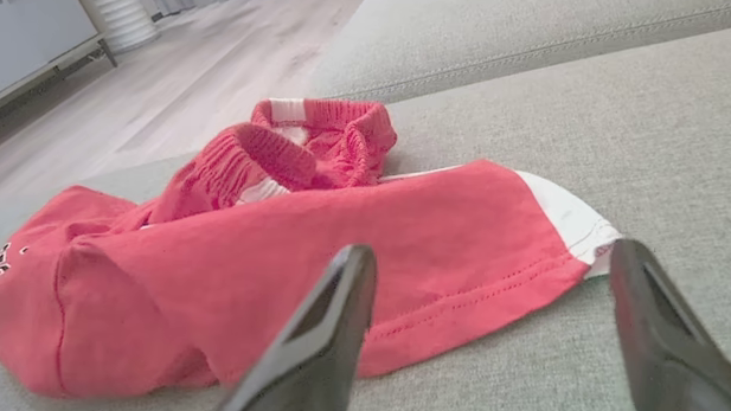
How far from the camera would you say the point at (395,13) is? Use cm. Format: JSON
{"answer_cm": 73.0}
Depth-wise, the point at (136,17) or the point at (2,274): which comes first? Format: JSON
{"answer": "point at (2,274)"}
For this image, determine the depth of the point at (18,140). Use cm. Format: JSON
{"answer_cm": 244.0}
